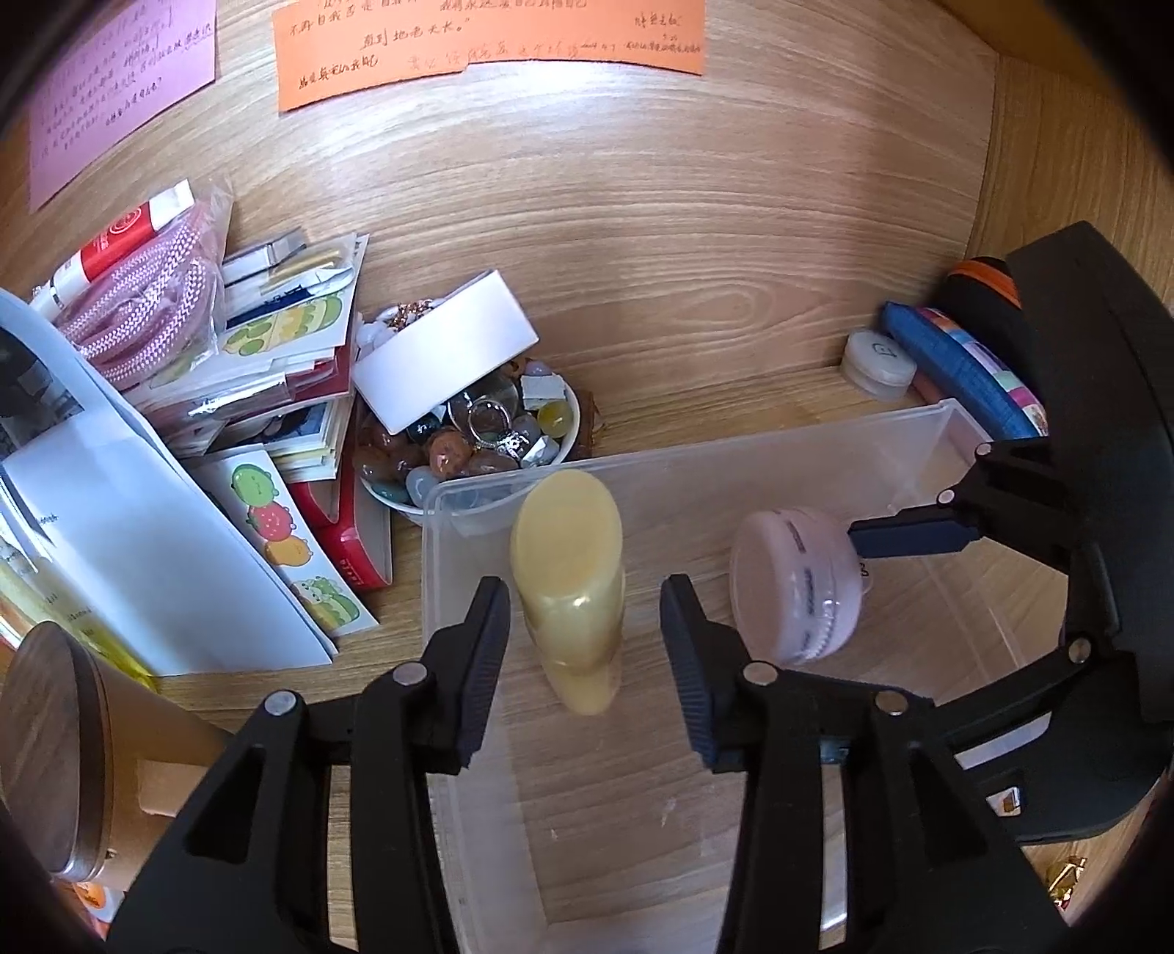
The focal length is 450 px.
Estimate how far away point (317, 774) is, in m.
0.057
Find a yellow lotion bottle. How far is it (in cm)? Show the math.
Pixel: (569, 534)
Opposite edges: (520, 596), (624, 590)
Apparent size = √((624 − 520)² + (596 − 590)²) = 104 px
Real size ≈ 2.2 cm
Distance = focal length × real size ÷ apparent size = 450 × 2.2 ÷ 104 = 9.5 cm
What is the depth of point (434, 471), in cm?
17.4
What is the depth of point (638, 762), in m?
0.149
